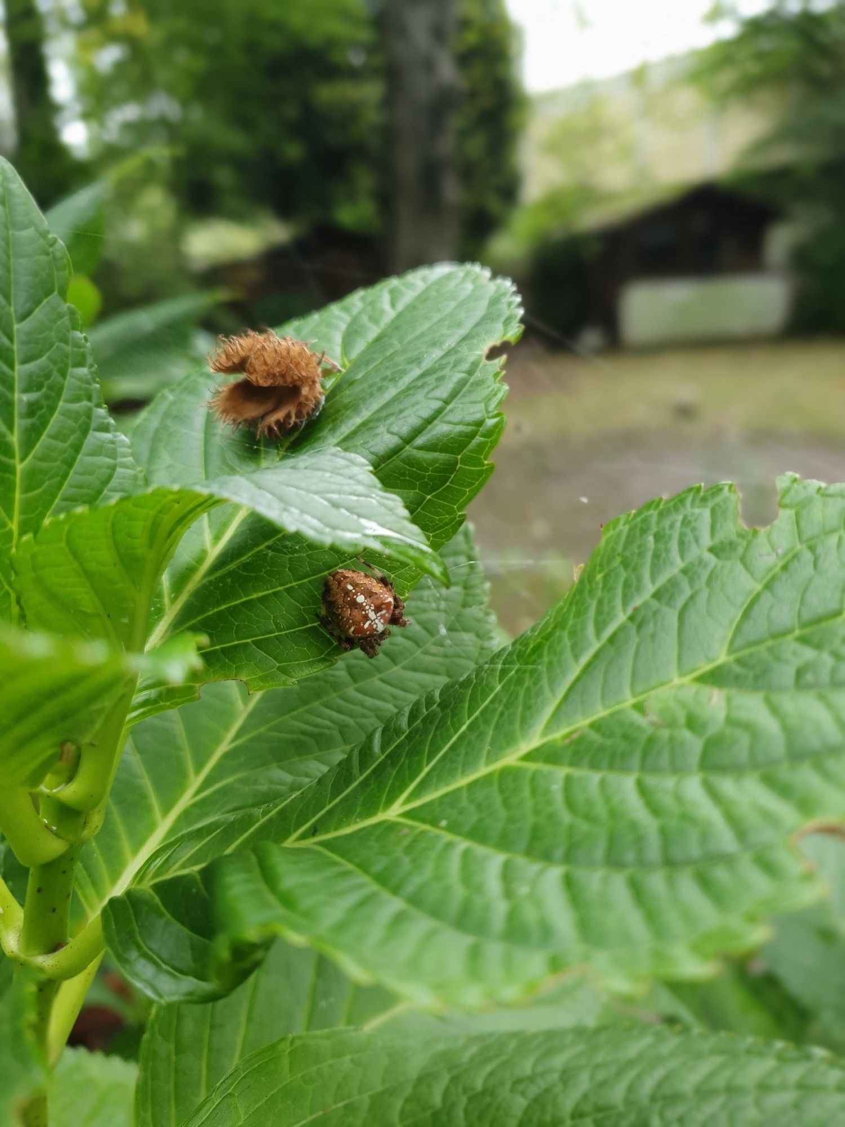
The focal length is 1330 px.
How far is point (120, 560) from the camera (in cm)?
19.5
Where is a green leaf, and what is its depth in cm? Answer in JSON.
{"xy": [253, 772], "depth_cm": 24.2}
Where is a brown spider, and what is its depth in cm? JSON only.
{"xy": [360, 608], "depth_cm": 22.0}
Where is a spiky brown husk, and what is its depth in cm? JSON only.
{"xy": [267, 381], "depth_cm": 23.4}
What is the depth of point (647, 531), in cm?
21.1
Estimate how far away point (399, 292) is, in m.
0.260
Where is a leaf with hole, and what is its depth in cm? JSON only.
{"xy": [366, 415], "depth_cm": 22.8}
